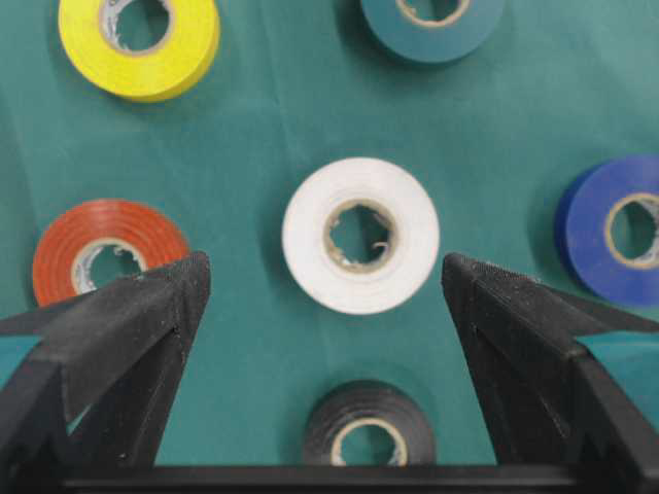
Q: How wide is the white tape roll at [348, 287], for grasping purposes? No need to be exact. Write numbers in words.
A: Eight centimetres.
